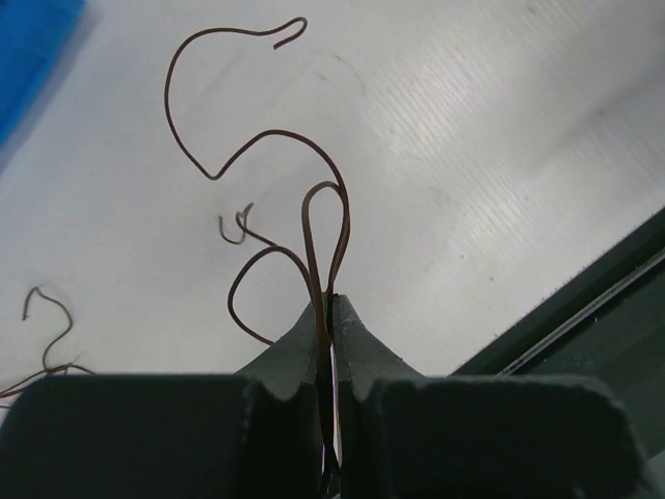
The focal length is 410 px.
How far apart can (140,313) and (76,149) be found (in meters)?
0.133

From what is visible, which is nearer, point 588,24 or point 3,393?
point 588,24

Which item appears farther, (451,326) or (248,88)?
(451,326)

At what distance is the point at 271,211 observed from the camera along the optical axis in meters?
0.302

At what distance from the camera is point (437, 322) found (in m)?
0.318

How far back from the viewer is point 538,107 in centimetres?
27.6

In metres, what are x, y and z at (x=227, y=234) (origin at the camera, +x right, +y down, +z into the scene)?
(-0.082, -0.016, 0.308)

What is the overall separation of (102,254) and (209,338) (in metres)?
0.106

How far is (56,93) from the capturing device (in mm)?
287

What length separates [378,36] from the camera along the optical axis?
269mm

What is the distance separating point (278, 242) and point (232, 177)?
0.192ft

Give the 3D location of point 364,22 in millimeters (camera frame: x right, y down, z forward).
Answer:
(19, -154, 268)

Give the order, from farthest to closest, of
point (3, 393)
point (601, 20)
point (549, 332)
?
point (3, 393)
point (549, 332)
point (601, 20)

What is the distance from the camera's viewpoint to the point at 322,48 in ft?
0.895

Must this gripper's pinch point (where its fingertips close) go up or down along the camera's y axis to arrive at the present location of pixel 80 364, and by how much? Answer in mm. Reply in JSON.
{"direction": "down", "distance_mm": 75}

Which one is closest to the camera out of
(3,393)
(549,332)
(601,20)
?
(601,20)

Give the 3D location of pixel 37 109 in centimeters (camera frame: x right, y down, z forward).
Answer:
(-21.4, -10.5, 29.0)

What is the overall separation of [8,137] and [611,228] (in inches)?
17.54

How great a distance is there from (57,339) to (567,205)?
41.5 cm

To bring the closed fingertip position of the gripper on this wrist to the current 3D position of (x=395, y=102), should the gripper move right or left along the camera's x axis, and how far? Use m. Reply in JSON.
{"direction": "right", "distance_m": 0.043}

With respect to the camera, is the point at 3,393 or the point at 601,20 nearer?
the point at 601,20

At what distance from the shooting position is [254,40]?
0.897 ft

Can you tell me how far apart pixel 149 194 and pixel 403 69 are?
0.204 metres

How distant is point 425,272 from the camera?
12.14 inches

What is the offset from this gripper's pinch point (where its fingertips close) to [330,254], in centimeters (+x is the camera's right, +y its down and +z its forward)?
(-0.2, -1.9, 15.9)

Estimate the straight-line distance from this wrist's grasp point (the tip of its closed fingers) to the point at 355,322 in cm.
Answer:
3.7

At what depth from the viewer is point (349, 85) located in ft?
0.911
